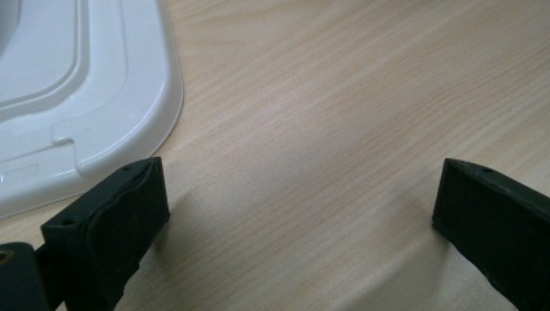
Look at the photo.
**Question:** Let me know the depth of the surface at (510,21). Round it. Tell me briefly.
**Answer:** Looks like 14 centimetres.

**Question:** I want to know how far the surface at (96,39) is from the camera. Round it. Tell me briefly.
**Answer:** Around 13 centimetres.

**Question:** Depth to the surface at (33,78), please. Round it. Tell me briefly.
**Answer:** It's about 11 centimetres away.

**Question:** Give me the range from the camera to the surface at (286,207). Round it. Tell me briefly.
**Answer:** 10 centimetres or so.

**Question:** Does the camera see the surface at (149,20) from a shorter distance than the surface at (13,222)? Yes or no?
**Answer:** no

**Question:** What distance separates the surface at (369,115) from the camera? Round it. Tell me briefly.
**Answer:** 12 centimetres or so.

